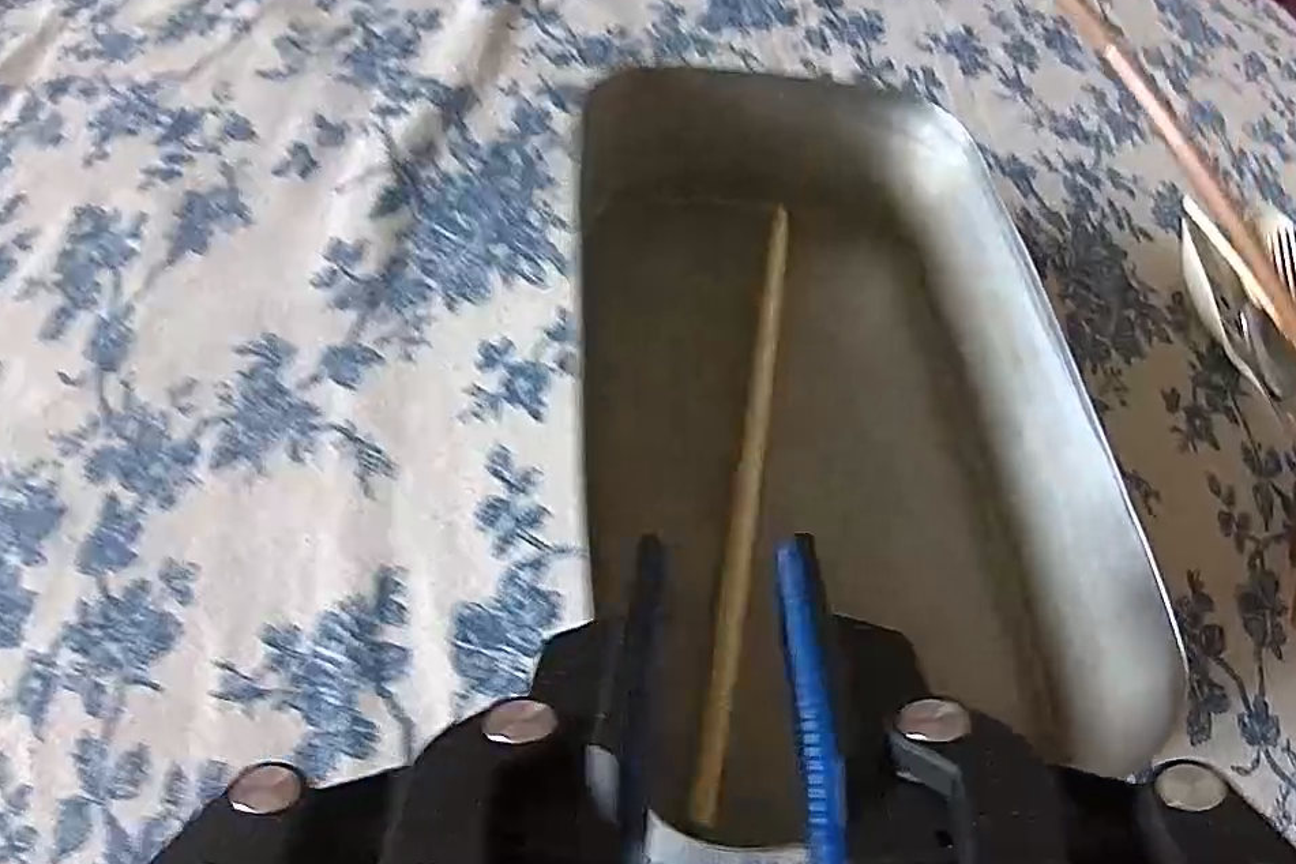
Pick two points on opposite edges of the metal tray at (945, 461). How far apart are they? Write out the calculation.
True size ≈ 12.6 cm
Opposite edges: (586, 482), (1080, 380)
Apparent size = √((1080 − 586)² + (482 − 380)²) = 504 px
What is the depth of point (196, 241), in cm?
23.1
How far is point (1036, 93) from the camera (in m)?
0.39
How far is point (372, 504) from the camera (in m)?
0.19
